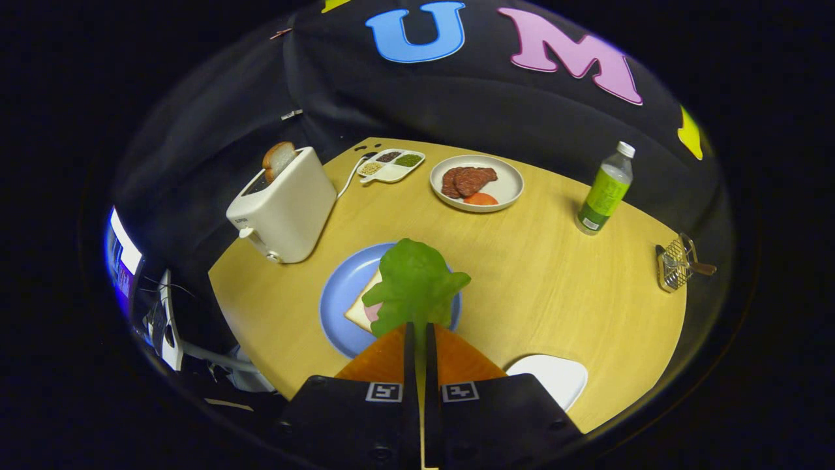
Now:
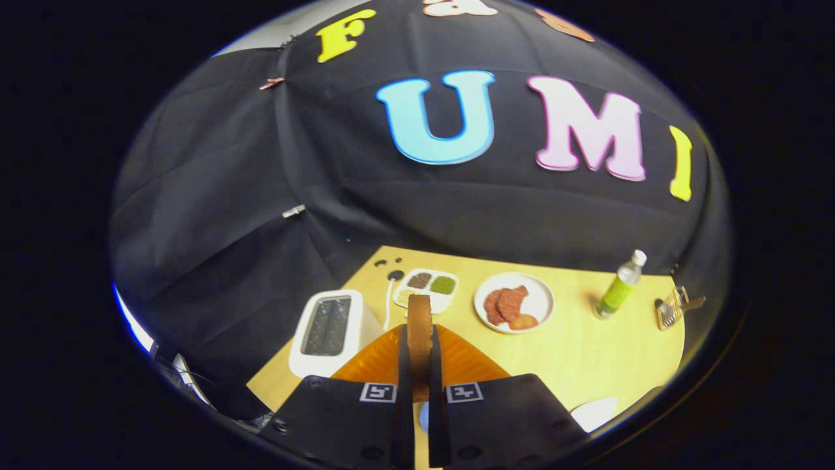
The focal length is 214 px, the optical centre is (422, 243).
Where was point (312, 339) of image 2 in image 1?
[260, 185]
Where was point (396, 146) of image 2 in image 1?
[380, 54]
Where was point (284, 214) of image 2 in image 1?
[282, 117]
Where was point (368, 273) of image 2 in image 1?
[346, 155]
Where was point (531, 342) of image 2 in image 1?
[484, 225]
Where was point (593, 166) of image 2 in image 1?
[576, 74]
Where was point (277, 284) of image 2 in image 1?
hidden
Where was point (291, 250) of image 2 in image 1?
hidden
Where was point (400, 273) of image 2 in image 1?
[374, 153]
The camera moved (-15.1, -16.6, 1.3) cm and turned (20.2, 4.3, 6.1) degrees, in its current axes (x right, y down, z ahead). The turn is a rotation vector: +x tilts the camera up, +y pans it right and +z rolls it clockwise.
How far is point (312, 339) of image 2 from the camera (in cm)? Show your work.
Match in image 1: (260, 185)
Lens distortion: too large to triangulate
Depth by eye ≈ 28.8 cm
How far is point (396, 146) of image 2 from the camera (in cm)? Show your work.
Match in image 1: (380, 54)
Lens distortion: too large to triangulate
Depth by eye ≈ 55.8 cm
